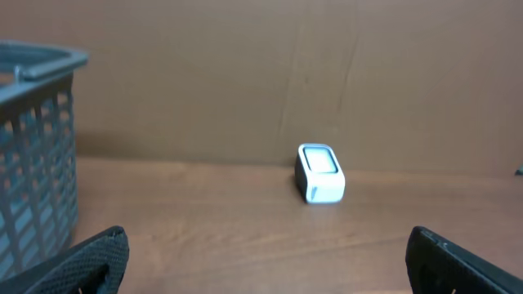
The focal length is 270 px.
How far left or right of the fingertips is the basket at (38, 207)? Round it.
Probably 9 inches left.

what depth is the basket at (38, 207) at
Round it.
Approximately 11 inches.

